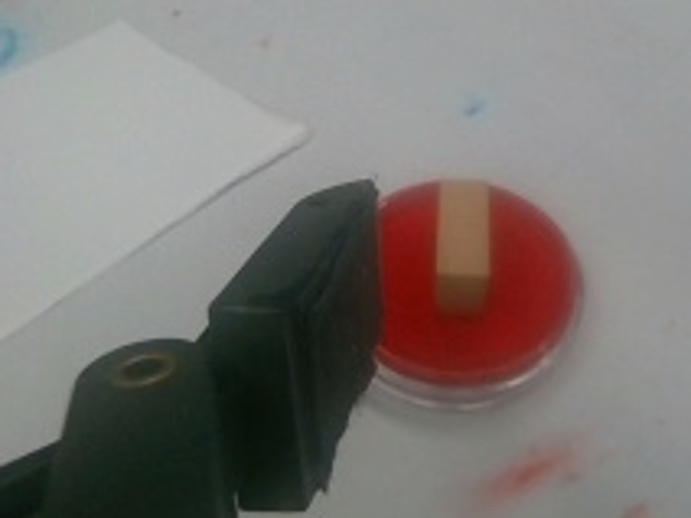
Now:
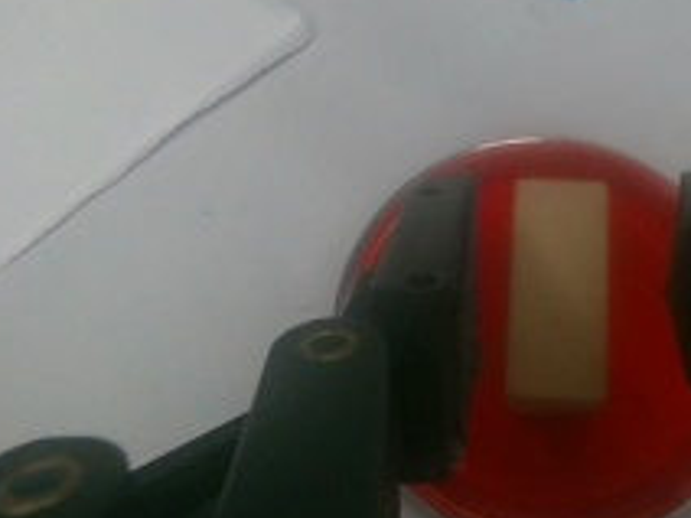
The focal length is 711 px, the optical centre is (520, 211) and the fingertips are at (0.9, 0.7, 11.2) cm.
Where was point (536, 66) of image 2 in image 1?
[448, 150]
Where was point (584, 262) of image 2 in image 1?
[476, 220]
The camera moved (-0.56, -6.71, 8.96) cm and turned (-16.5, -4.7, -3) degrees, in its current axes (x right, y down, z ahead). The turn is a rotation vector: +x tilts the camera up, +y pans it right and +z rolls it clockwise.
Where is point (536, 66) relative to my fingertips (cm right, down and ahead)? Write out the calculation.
Match in image 1: (448, 150)
Lens distortion: small
With the camera's turn undone = (448, 150) rotated by (16.5, 4.7, 3) degrees = (513, -69)
Disparity in y = -69 - 66 = -135 px
Pixels from centre = -69 - 211 = -280 px
Depth = (focal length × move down - pixels from centre × move ahead) / disparity = (711 × (-6.71) - (-280) × 8.96) / (-135) = (-4770.81 - (-2508.8)) / (-135) = -2262.01 / (-135) = 16.8 cm
Right of the camera = (x - centre x) × depth / focal length = (536 - 520) × 16.8 / 711 = 0.4 cm
Down from the camera = (y - centre y) × depth / focal length = (66 - 211) × 16.8 / 711 = -3.4 cm
Offset = (right, down, depth) - fingertips = (0.4, -3.4, 16.8) - (0.9, 0.7, 11.2) = (-0.5, -4.1, 5.6) cm
Between the fingers? no
